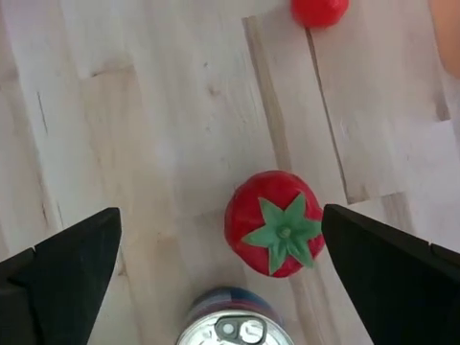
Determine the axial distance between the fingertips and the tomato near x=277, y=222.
roughly 5.9 centimeters
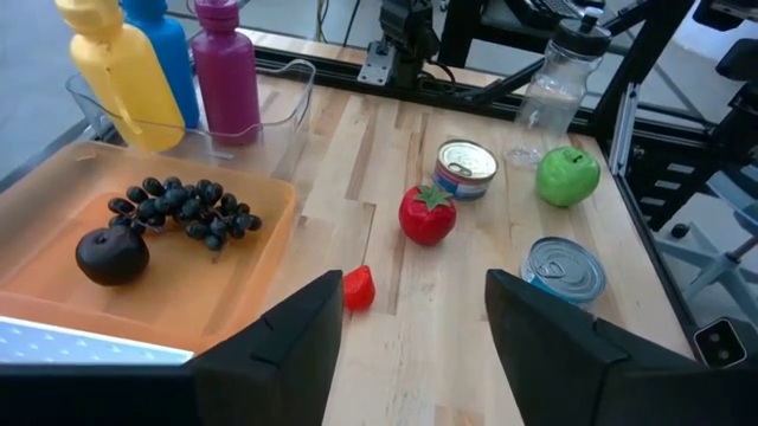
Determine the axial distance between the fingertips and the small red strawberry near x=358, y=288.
roughly 22.7 centimeters
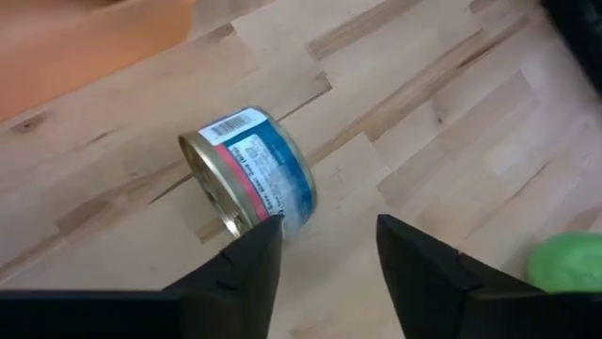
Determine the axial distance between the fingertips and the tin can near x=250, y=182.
roughly 3.8 centimeters
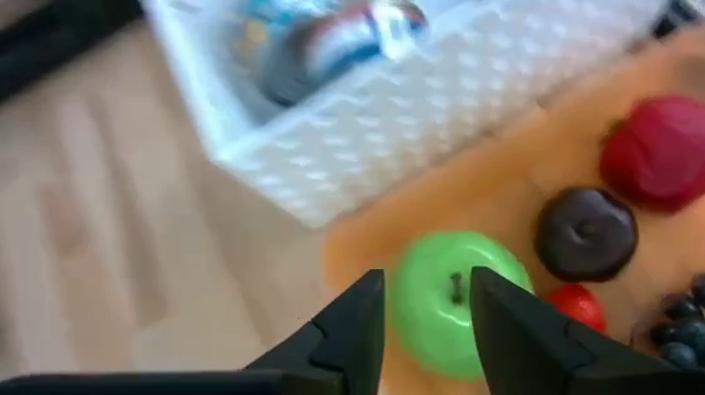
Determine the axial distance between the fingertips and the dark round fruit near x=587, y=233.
roughly 10.4 centimeters
